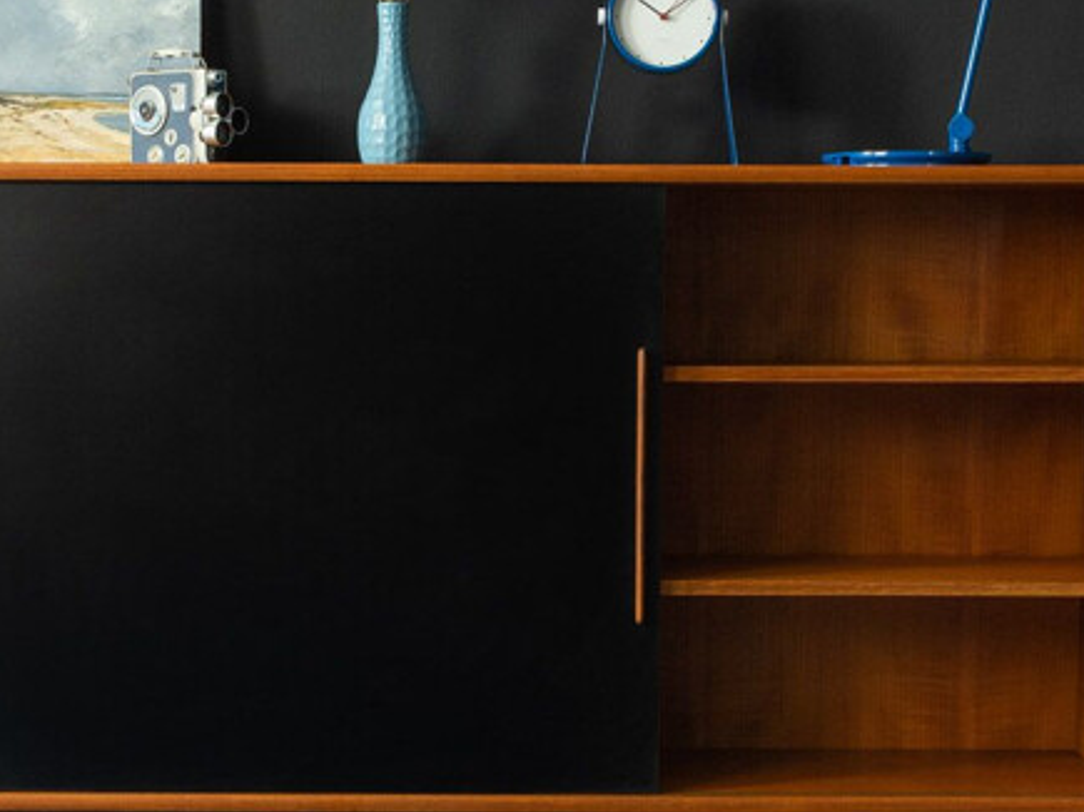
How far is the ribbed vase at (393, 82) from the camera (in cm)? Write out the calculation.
Endpoints: (390, 0), (390, 165)
True size ~ 27.4 cm
Size in pixels = 165 - 0 = 165 px
Focal length ~ 1850 px
Distance = focal length * true size / size in pixels = 1850 * 27.4 / 165 = 307.2 cm
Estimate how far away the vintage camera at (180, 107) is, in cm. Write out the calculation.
Endpoints: (127, 114), (245, 115)
True size ~ 19.8 cm
Size in pixels = sqrt((245 - 127)**2 + (115 - 114)**2) = 118 px
Distance = focal length * true size / size in pixels = 1850 * 19.8 / 118 = 310.4 cm
